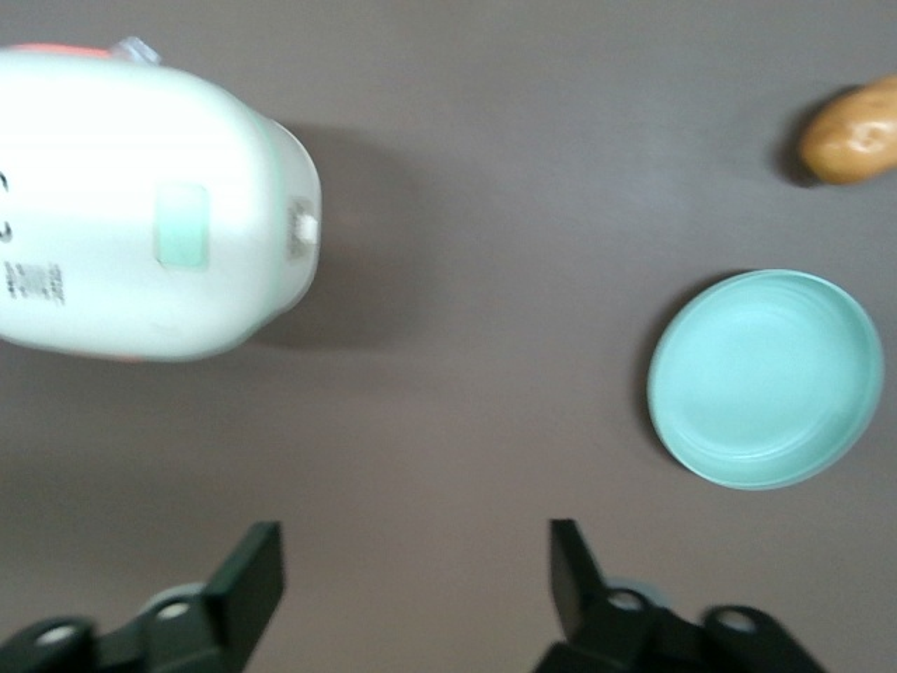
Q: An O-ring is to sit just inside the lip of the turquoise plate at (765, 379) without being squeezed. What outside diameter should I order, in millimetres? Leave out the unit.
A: 190
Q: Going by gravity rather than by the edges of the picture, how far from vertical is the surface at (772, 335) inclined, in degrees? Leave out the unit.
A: 89
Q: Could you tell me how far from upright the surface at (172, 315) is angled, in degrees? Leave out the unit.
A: 70
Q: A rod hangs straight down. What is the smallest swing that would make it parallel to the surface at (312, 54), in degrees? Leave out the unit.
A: 90
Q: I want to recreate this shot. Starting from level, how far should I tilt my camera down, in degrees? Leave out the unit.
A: 78
